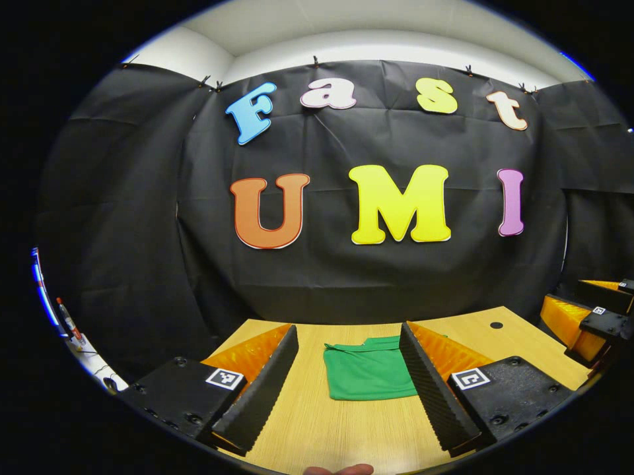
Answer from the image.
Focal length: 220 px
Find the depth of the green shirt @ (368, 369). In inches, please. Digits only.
17.2

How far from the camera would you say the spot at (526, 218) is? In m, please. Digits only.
0.530

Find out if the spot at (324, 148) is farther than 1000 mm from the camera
no

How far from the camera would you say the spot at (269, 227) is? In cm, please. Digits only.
75.7

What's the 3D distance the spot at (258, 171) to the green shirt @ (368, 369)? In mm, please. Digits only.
824

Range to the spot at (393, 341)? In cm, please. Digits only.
55.6

